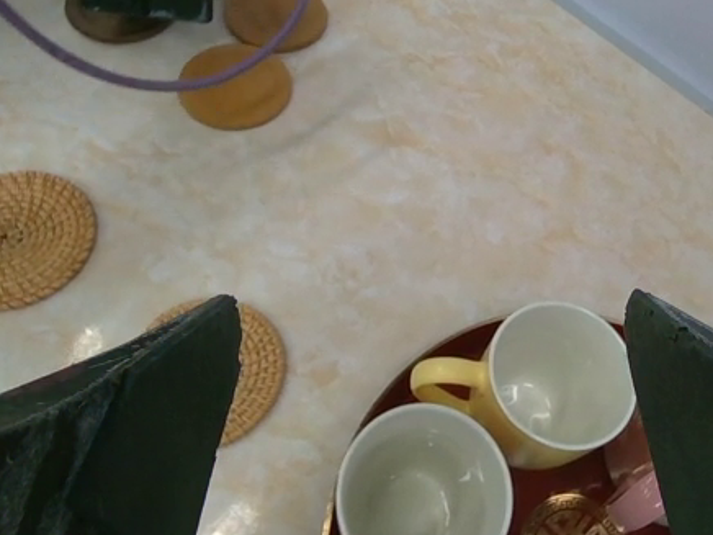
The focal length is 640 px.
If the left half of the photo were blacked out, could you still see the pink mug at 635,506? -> Yes
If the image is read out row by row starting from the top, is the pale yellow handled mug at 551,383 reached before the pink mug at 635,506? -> Yes
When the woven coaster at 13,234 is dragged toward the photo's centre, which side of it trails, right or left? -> Left
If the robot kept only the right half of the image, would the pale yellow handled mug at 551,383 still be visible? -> Yes
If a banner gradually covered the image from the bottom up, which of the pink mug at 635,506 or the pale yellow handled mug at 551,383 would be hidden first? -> The pink mug
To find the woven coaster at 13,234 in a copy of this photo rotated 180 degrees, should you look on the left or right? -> Right
